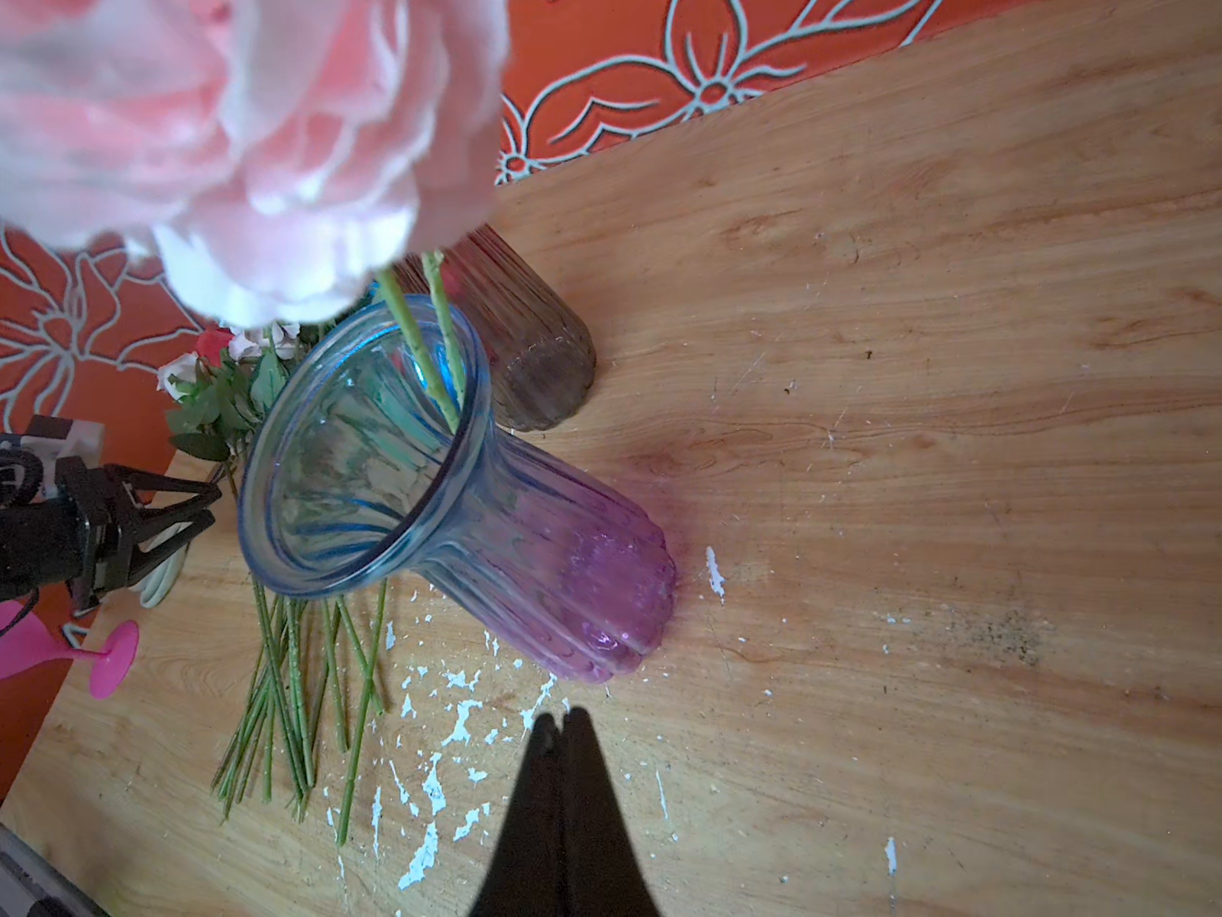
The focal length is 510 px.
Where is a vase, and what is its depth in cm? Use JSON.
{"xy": [373, 494], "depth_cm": 20.3}
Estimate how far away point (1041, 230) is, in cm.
31.0
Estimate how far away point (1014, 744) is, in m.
0.224
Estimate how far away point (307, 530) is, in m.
0.177
